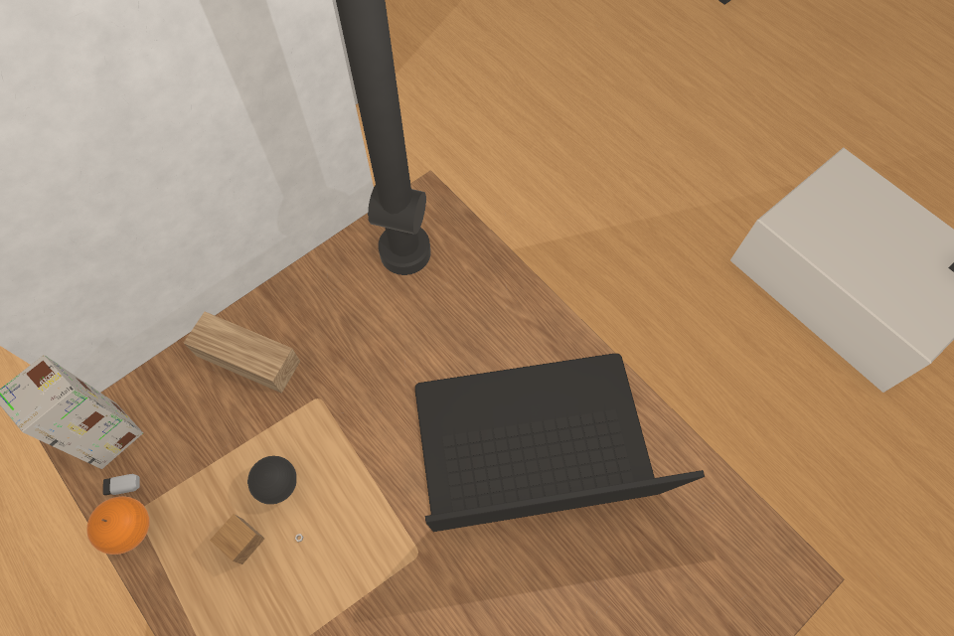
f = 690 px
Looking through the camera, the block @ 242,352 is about 1030 mm away.
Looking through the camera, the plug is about 981 mm away.
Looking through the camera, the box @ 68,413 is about 872 mm away.
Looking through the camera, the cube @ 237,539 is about 924 mm away.
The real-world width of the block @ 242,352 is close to 65 mm.
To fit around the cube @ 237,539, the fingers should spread 53 mm.
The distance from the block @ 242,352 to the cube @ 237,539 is 269 mm.
